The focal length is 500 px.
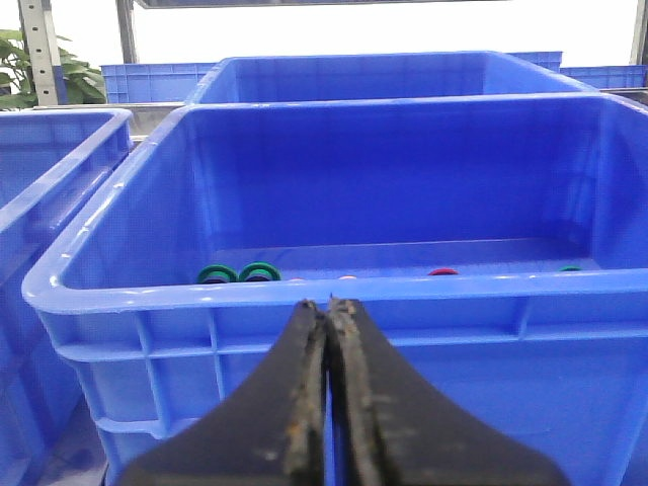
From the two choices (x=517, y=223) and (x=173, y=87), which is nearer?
(x=517, y=223)

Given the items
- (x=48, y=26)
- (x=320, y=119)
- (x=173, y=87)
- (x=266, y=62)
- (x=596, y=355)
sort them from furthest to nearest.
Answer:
(x=173, y=87) → (x=48, y=26) → (x=266, y=62) → (x=320, y=119) → (x=596, y=355)

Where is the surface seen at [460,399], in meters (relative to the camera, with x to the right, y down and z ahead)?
(0.065, 0.086, 0.241)

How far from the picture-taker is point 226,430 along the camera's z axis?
0.064m

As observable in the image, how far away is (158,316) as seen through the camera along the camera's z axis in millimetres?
208

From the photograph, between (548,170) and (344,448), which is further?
(548,170)

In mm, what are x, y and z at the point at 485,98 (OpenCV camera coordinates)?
(158, -120, 490)

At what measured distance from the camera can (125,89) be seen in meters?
1.479

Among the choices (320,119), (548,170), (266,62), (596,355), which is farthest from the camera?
(266,62)

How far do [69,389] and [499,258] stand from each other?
40.7cm

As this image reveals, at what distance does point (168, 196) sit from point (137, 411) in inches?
7.77

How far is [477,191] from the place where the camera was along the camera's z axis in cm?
52.8

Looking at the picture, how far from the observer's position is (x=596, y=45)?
220.3 cm

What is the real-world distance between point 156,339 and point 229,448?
0.169 metres

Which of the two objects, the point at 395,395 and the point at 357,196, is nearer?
the point at 395,395

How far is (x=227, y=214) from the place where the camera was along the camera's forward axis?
53.1 cm

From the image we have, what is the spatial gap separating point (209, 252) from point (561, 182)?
0.380 m

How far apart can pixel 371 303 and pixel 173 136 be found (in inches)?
11.02

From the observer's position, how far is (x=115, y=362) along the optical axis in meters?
0.221

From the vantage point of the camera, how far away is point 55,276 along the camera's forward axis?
21.9cm

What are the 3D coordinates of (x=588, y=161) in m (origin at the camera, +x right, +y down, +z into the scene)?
(0.267, -0.060, 0.506)

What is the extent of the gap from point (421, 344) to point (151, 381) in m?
0.120

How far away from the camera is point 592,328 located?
0.220 meters
